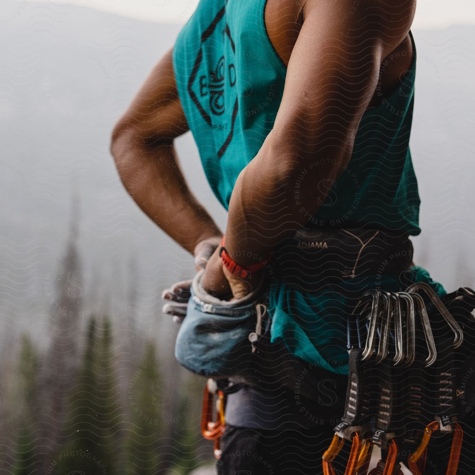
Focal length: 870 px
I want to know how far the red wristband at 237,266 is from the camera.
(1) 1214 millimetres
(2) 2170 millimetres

(1)

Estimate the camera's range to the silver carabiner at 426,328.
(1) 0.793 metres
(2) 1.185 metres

(2)

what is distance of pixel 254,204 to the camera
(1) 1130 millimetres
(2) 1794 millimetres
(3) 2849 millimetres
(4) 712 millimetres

(1)

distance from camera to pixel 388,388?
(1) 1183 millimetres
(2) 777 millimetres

(1)

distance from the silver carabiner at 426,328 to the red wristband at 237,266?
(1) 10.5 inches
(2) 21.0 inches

(1)

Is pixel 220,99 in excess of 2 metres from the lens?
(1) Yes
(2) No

(2)

